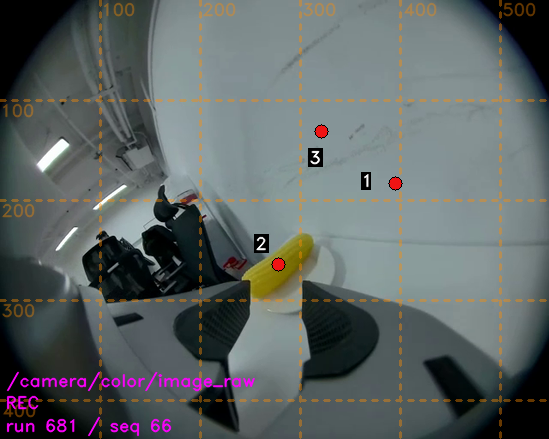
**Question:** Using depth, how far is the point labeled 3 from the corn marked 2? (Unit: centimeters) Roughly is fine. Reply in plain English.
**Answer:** A straight line from the point labeled 3 to the corn marked 2 would be 22cm long.

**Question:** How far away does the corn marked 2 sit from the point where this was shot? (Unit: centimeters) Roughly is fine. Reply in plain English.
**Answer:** The z-distance from the camera to the corn marked 2 is 22cm.

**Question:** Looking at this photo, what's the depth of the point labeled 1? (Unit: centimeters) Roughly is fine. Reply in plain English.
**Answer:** From where the picture was taken, the point labeled 1 is about 14cm away.

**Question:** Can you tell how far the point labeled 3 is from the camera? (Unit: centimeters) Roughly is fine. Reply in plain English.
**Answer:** The distance between the lens and the point labeled 3 is 17cm.

